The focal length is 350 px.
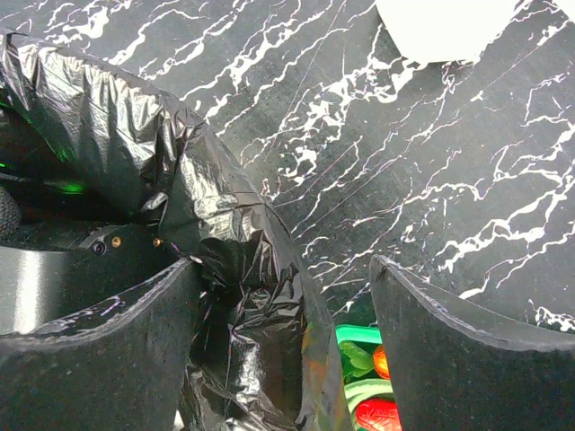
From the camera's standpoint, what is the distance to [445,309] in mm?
87

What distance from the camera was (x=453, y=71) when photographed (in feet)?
1.27

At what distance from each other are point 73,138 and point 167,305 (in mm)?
80

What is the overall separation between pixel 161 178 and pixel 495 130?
378 millimetres

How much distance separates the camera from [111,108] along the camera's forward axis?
0.418ft

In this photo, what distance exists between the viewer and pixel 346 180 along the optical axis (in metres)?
0.39

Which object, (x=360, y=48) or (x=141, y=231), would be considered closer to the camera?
(x=141, y=231)

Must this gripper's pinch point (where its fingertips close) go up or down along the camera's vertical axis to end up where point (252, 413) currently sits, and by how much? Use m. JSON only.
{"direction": "down", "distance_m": 0.049}

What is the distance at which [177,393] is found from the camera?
4.56 inches

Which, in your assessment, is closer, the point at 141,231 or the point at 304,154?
the point at 141,231

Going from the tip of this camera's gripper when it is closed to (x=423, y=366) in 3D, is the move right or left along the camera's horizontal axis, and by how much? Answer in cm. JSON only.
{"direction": "right", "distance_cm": 3.6}

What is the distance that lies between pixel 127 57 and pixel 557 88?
1.606 feet

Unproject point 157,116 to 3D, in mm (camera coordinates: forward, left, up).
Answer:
(126, 48, 37)

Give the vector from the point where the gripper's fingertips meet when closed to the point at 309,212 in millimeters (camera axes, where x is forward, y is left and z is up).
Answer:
(241, -22, 27)

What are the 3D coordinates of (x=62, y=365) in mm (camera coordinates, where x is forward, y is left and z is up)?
(57, 38, -24)

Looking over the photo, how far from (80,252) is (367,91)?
35.1cm

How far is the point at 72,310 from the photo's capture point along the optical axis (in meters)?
0.12

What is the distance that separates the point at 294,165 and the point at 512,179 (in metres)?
0.24

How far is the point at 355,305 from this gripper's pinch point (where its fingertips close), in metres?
0.25

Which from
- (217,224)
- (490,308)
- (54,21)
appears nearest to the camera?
(217,224)

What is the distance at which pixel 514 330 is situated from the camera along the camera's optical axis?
0.07 m

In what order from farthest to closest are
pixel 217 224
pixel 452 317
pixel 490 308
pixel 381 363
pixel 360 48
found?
pixel 360 48 > pixel 490 308 > pixel 381 363 > pixel 217 224 > pixel 452 317

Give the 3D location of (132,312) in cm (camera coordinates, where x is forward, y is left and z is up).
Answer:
(8.6, 3.9, -2.3)

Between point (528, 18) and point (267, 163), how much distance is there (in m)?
0.33

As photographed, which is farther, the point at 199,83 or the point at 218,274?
the point at 199,83

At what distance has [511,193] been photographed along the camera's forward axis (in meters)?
0.38

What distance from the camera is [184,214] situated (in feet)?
0.42
